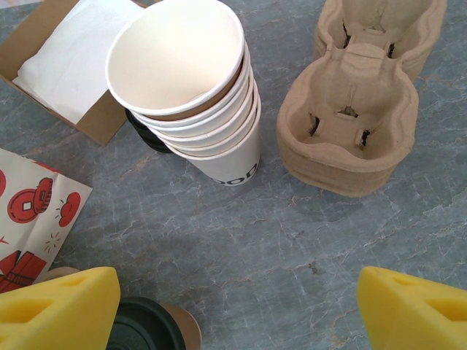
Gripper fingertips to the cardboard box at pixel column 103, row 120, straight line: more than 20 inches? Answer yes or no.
No.
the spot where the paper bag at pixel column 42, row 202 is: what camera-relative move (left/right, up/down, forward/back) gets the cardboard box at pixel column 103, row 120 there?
Left by 1.1 inches / down by 3.7 inches / back by 2.7 inches.
